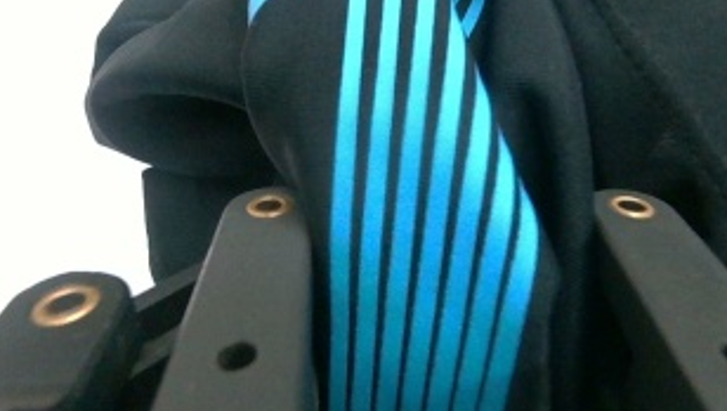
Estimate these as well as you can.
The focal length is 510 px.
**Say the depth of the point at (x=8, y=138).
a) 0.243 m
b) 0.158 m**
a

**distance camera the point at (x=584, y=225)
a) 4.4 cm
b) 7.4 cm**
b

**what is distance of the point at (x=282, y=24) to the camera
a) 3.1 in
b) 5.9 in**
a

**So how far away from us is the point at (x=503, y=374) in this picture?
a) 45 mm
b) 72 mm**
b

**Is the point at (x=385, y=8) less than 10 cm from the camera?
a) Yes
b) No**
a

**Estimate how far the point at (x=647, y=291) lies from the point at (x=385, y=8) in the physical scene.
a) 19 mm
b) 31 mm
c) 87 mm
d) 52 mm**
d

